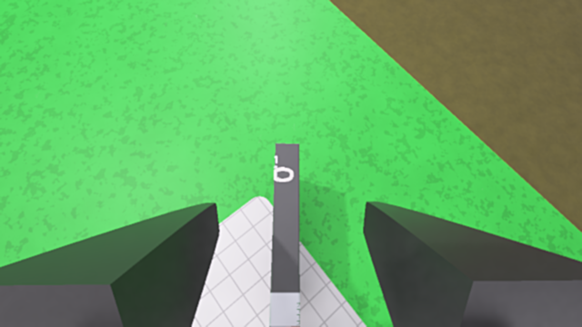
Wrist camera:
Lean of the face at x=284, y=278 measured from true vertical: 90°
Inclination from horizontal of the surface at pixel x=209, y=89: 0°
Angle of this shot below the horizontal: 71°
